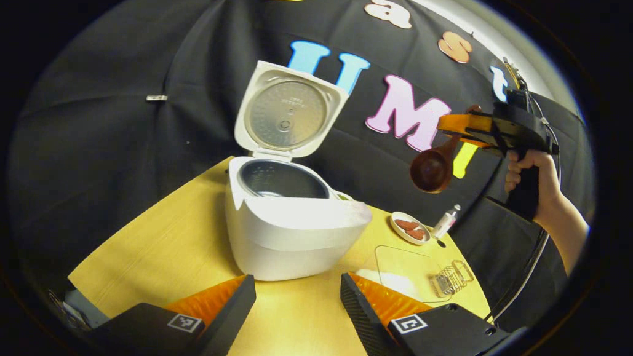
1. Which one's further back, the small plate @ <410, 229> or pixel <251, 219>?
small plate @ <410, 229>
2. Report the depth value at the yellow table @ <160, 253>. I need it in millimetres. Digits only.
265
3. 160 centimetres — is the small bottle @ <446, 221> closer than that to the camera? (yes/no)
yes
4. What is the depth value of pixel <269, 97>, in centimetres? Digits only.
40.1
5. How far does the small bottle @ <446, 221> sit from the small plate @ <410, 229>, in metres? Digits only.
0.185
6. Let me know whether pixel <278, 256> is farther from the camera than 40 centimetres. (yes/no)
no
